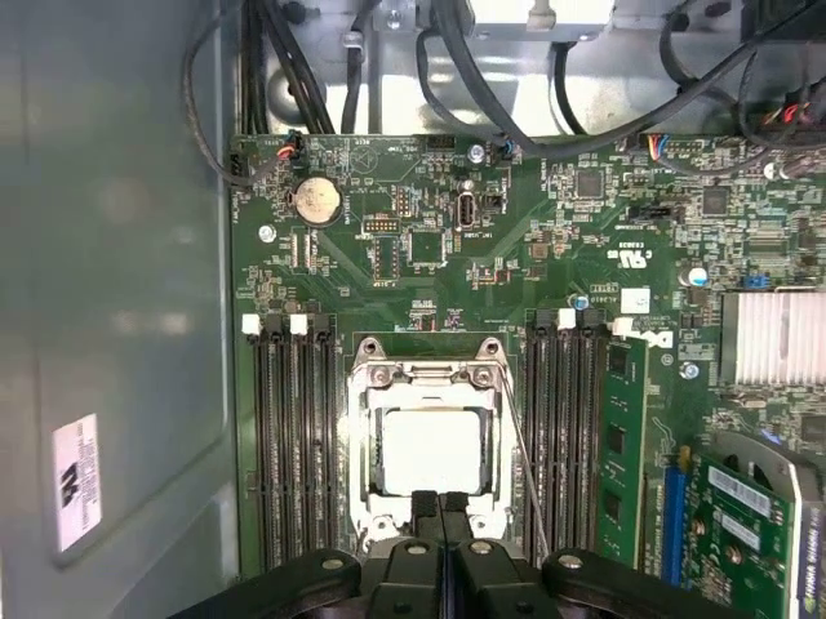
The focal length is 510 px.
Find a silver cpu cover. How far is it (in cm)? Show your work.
Pixel: (431, 422)
Edges: (350, 443), (516, 440)
Span in the image = sqrt((516 - 350)^2 + (443 - 440)^2) = 166 px
Real span ≈ 7.7 cm
Depth = focal length * real span / span in the image = 510 * 7.7 / 166 = 23.7 cm
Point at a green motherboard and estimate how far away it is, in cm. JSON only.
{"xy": [614, 271], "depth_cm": 23.4}
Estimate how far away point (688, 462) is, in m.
0.228
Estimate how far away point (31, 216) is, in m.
0.108
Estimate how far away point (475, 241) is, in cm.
23.3
